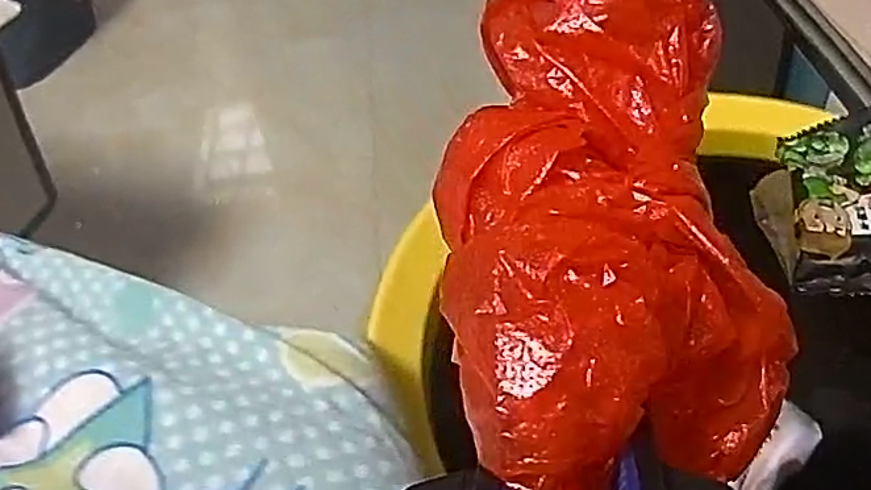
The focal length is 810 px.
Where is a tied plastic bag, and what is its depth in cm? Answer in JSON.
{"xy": [599, 300], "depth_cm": 10.1}
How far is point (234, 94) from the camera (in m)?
1.25
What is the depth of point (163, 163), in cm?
111.9
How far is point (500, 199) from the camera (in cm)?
12.3
